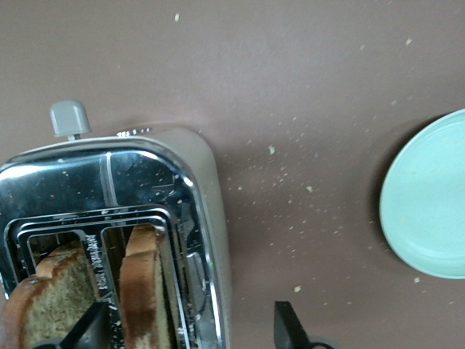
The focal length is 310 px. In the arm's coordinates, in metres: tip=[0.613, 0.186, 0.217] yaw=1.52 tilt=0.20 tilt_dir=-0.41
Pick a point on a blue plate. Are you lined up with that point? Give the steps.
Blue plate: pixel (423, 190)
Where the gripper would land: (200, 272)
Error right in the picture ≈ 0.240 m
Error up in the picture ≈ 0.008 m
Picture right, in the arm's axes = (cos(yaw), sin(yaw)) = (cos(1.52), sin(1.52)) = (0.051, 0.999)
Picture up, in the arm's axes = (-sin(yaw), cos(yaw)) = (-0.999, 0.051)
Move = error right * picture right + error up * picture up = 0.240 * (0.051, 0.999) + 0.008 * (-0.999, 0.051) = (0.004, 0.240) m
New position = tip + move = (0.613, 0.186) + (0.004, 0.240) = (0.617, 0.426) m
Length of the move = sqrt(0.004^2 + 0.240^2) = 0.240 m
Lined up (within 0.02 m)? 0.240 >= 0.02, so no
